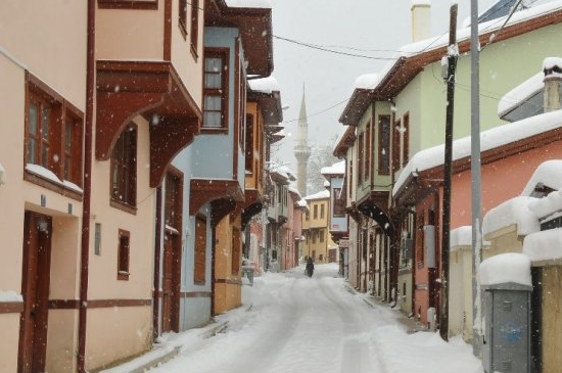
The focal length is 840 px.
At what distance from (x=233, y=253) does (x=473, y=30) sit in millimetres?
16834

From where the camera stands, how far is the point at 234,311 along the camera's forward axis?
26917 mm

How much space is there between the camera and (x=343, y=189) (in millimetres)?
49684

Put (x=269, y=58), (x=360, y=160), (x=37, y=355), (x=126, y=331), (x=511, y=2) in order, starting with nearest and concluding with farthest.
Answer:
1. (x=37, y=355)
2. (x=126, y=331)
3. (x=269, y=58)
4. (x=511, y=2)
5. (x=360, y=160)

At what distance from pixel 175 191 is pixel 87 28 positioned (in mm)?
7497

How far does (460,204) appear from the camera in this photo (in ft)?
65.9

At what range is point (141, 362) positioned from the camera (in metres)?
12.8

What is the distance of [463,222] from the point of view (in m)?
20.1

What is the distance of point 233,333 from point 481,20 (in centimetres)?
1589

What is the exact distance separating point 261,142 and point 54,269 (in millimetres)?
18705

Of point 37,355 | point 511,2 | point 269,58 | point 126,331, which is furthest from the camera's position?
point 511,2

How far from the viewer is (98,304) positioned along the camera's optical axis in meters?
12.4

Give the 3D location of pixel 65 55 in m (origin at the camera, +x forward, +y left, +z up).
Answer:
(10.93, 2.77, 1.68)

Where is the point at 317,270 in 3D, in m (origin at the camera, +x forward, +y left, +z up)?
(77.22, -3.36, -7.76)

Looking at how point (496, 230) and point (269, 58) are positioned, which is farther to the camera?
point (269, 58)

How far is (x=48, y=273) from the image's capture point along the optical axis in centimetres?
1141

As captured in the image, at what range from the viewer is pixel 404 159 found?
87.4ft

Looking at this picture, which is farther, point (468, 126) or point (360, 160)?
point (360, 160)

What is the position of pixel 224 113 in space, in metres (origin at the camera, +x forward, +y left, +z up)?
(20.37, 1.37, 1.76)

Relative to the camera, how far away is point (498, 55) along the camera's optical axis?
24.5m

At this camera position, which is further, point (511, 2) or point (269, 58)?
point (511, 2)

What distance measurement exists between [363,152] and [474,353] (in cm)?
2048

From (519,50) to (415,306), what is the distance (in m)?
8.15
